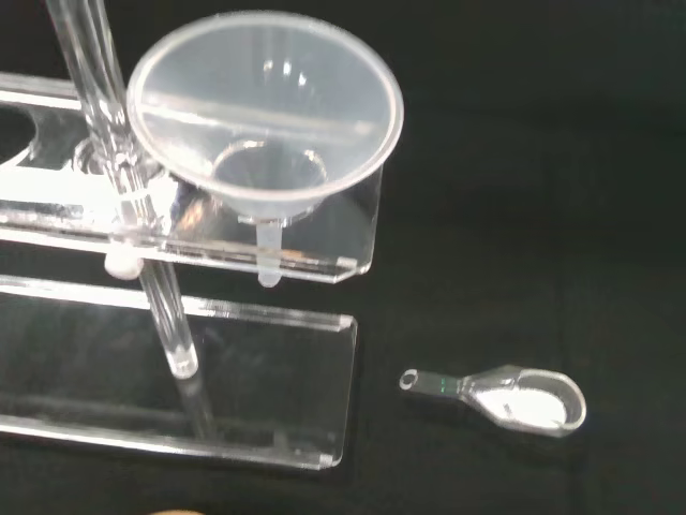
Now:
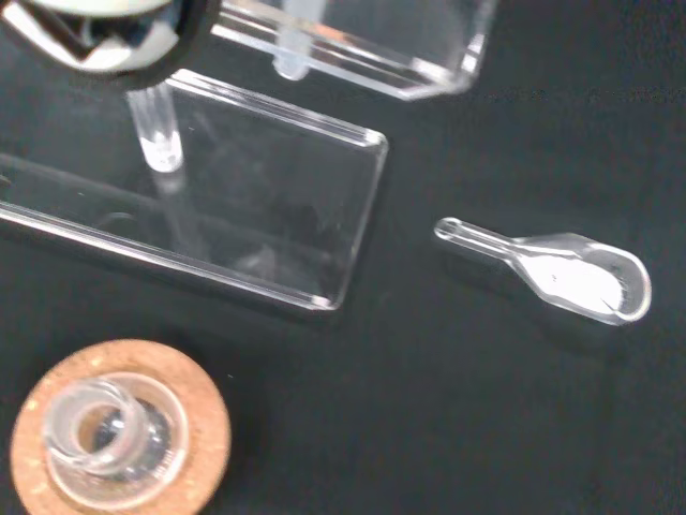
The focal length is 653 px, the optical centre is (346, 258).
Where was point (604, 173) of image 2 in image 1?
[527, 317]
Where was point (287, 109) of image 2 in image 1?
[275, 313]
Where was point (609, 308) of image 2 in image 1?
[555, 423]
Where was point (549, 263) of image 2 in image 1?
[498, 394]
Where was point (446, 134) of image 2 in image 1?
[399, 309]
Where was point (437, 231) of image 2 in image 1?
[401, 384]
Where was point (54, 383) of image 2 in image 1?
out of view
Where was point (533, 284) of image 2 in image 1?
[489, 414]
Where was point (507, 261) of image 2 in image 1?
[462, 398]
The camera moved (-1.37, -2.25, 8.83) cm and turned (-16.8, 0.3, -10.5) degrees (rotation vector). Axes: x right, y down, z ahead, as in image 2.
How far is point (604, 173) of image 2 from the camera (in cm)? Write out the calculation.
Same point in image 1: (527, 317)
Lens distortion: small
With the camera's turn undone = (527, 317) rotated by (16.8, -0.3, 10.5) degrees = (529, 157)
Parallax in x = 529 − 604 = -75 px
Pixels from centre = 529 − 346 = 183 px
Depth = (focal length × move right − pixels from centre × move ahead) / parallax = (653 × (-1.37) − 183 × 8.83) / (-75) = (-894.61 − 1615.89) / (-75) = -2510.5 / (-75) = 33.5 cm
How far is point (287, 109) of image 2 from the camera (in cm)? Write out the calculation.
Same point in image 1: (275, 313)
Lens distortion: small
With the camera's turn undone = (275, 313) rotated by (16.8, -0.3, 10.5) degrees = (279, 106)
Parallax in x = 279 − 287 = -8 px, too small to triangulate
Depth by eye ≈ 32.7 cm
